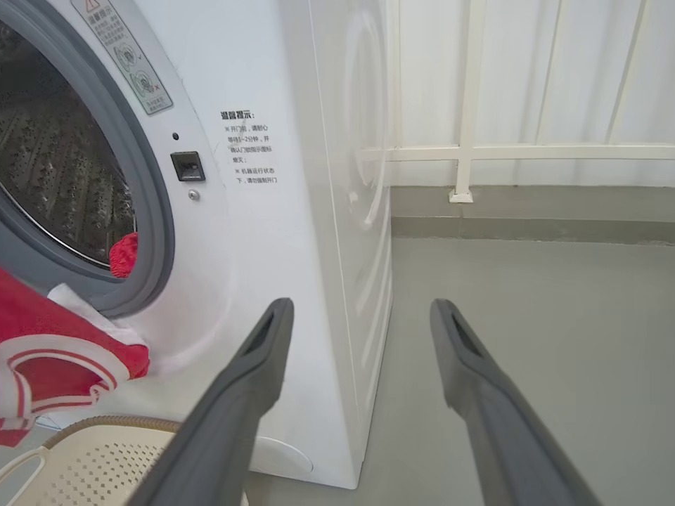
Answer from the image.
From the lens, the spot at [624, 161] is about 1087 mm away.
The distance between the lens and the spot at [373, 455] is 509 mm.
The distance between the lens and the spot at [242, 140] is 228 mm.
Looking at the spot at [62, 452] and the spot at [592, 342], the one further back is the spot at [592, 342].
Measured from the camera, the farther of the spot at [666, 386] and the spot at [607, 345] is the spot at [607, 345].
